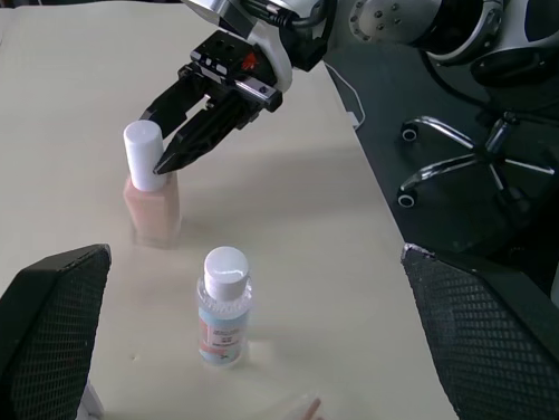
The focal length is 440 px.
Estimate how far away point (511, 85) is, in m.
0.328
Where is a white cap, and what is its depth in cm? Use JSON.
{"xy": [143, 135], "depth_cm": 27.2}
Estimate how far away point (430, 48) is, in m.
0.343
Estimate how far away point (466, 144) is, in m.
1.314
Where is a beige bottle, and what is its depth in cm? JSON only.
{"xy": [151, 194], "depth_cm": 29.8}
